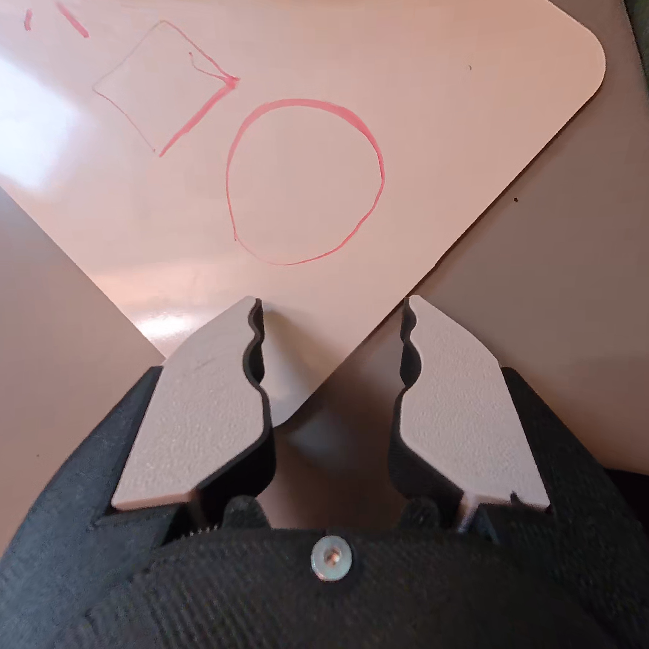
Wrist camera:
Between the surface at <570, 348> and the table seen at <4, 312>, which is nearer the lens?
The surface at <570, 348>.
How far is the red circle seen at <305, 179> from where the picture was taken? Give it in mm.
About 154 mm.
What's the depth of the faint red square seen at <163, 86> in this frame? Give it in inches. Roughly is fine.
About 6 in.
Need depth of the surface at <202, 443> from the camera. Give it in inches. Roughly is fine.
About 3 in.
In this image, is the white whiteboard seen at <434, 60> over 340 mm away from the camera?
No.
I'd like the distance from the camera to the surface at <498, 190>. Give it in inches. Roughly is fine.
About 6 in.
